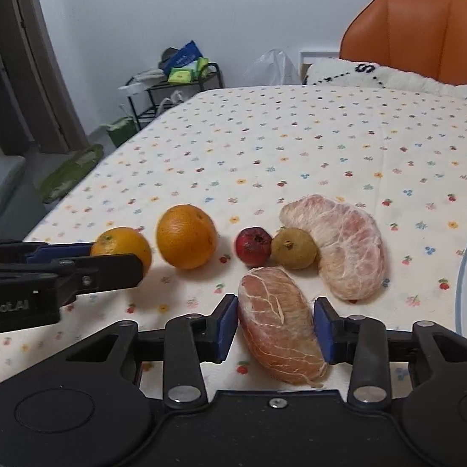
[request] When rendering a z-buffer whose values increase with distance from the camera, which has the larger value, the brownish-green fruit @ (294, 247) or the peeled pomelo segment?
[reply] The brownish-green fruit
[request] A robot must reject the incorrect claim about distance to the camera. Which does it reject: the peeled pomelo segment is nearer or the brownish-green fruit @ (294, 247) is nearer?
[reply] The brownish-green fruit is nearer
